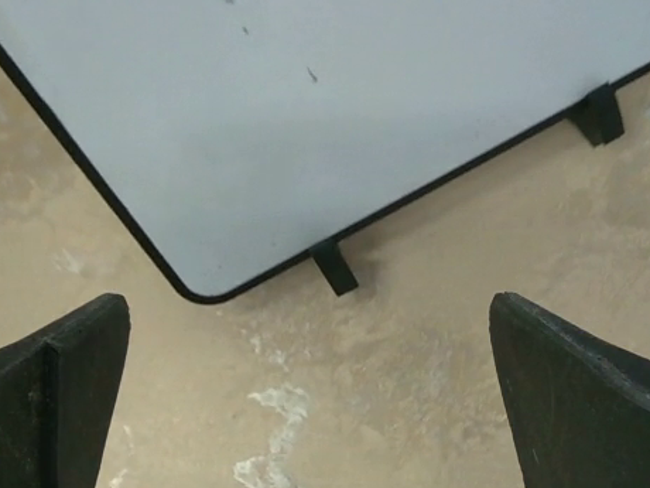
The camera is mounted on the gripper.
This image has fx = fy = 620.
1. If the end effector travels 6 centimeters straight along where it's pointed, does it stop short of the whiteboard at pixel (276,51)? (Y/N)
Y
2. State the lateral offset of the whiteboard with respect to the gripper tips. Measure in centimeters. Leave out the unit. Count right as positive.
-1.5
